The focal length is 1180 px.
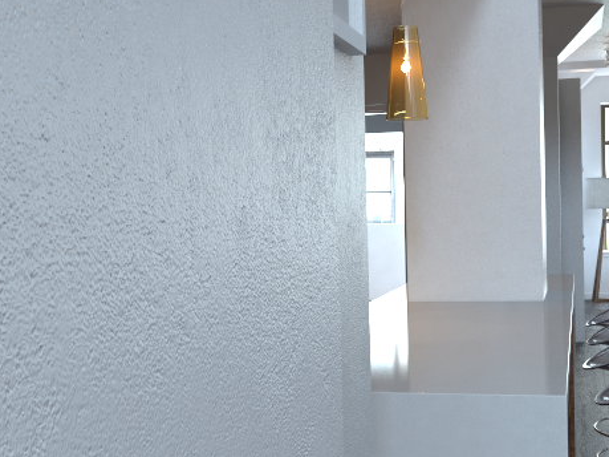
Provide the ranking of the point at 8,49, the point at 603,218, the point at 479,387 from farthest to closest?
the point at 603,218 > the point at 479,387 > the point at 8,49

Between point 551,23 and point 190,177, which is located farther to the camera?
point 551,23

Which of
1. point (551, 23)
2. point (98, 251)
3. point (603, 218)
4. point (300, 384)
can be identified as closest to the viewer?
point (98, 251)

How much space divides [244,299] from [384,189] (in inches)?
1259

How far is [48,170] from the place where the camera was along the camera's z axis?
1.19 ft

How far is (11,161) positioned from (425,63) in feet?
16.9

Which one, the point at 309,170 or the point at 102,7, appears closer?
the point at 102,7

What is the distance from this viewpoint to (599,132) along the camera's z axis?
15617mm

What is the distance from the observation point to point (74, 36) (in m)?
0.38

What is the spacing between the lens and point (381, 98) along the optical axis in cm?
939

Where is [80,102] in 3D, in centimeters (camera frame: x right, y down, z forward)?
(-7, -4, 39)

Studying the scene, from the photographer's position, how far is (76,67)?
0.39 metres

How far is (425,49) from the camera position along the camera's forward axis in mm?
5390

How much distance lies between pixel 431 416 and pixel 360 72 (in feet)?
4.80

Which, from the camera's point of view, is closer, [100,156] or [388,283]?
[100,156]

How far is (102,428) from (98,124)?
0.34ft

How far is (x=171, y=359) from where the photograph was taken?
47cm

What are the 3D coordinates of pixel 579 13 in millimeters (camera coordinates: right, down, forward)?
(2270, -1777, 9975)

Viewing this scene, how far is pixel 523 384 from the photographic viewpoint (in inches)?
114

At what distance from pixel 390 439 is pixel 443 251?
2658 mm

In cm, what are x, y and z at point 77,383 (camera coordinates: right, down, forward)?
(-7, 5, 38)

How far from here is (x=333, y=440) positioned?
778mm

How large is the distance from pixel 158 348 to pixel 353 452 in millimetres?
958
